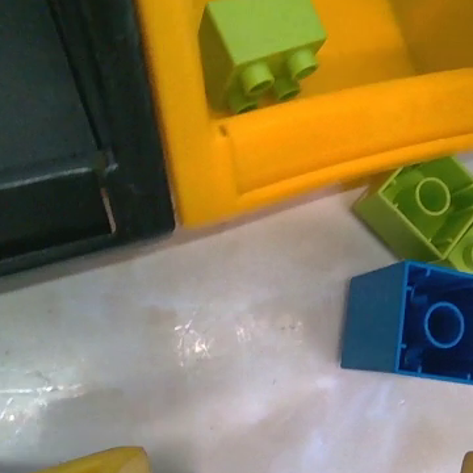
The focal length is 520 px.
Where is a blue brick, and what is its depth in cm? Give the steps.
Pixel: (419, 321)
Edges: (414, 375), (429, 266)
Apparent size = sqrt((429 - 414)^2 + (375 - 266)^2) = 110 px
True size: about 3.1 cm
Depth = focal length * true size / apparent size = 520 * 3.1 / 110 = 14.7 cm
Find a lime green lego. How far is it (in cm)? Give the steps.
Pixel: (428, 202)
Edges: (386, 242), (462, 167)
Apparent size = sqrt((462 - 386)^2 + (242 - 167)^2) = 107 px
True size: about 3.6 cm
Depth = focal length * true size / apparent size = 520 * 3.6 / 107 = 17.5 cm
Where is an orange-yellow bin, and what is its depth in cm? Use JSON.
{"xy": [434, 58], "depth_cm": 18.8}
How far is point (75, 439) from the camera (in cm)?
15.1
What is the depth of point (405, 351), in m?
0.15
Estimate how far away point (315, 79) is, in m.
0.18
